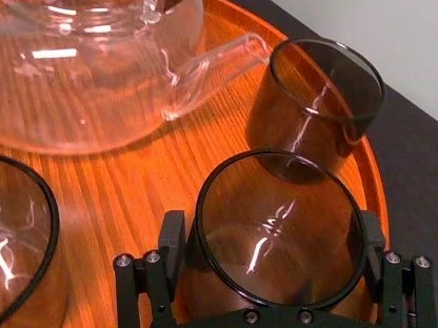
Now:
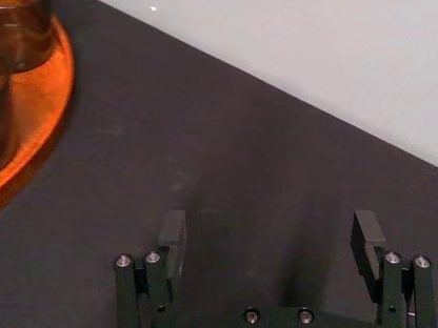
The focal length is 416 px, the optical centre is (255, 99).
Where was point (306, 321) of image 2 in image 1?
on the gripper
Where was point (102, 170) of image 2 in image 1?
out of view
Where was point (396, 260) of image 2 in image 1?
on the gripper
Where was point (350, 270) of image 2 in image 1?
out of view
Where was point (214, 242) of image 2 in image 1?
out of view
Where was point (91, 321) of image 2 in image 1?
out of view
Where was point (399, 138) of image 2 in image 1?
out of view
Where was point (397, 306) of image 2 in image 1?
on the gripper
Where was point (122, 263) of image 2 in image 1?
on the gripper
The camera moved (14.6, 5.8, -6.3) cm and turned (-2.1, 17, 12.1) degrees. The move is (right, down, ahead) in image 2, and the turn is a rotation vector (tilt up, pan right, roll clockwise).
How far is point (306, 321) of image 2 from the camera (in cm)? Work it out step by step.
Match in image 1: it moves with the camera, so can't triangulate
Depth by eye ~ 12.0 cm
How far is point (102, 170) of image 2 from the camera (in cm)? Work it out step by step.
Match in image 1: out of view, so can't triangulate
Depth by eye ~ 27.8 cm
